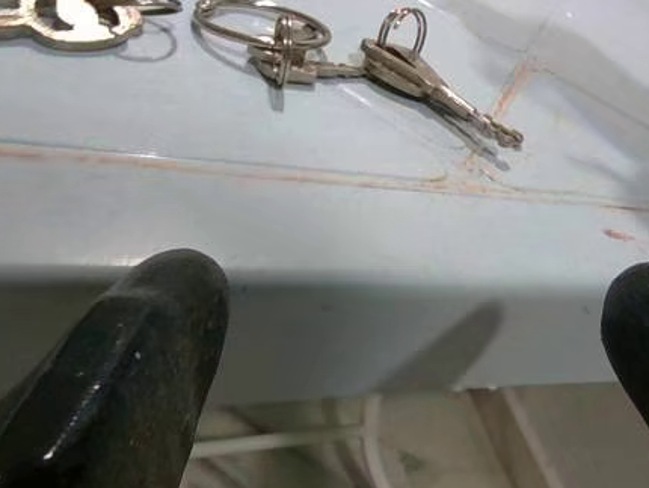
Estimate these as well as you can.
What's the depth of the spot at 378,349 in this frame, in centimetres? 14.1 centimetres.
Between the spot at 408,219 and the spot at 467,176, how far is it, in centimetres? 3.2 centimetres.
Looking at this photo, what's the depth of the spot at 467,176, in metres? 0.162 metres.
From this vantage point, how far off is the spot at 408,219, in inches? 5.5 inches.
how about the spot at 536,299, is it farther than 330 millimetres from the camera No.
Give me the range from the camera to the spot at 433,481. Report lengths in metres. 0.903 metres.
